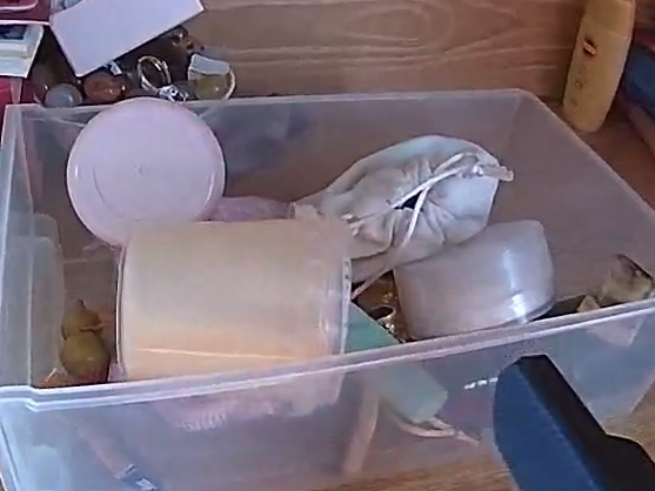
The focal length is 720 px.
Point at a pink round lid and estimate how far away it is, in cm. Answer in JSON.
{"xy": [145, 162], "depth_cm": 27.7}
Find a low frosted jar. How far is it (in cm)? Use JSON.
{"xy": [478, 274], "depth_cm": 26.2}
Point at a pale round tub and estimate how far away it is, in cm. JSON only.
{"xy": [231, 297], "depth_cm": 20.7}
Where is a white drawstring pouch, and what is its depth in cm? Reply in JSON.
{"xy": [413, 192], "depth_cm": 28.3}
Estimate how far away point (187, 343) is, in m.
0.21
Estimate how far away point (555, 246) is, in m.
0.32
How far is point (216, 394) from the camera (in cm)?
18.7
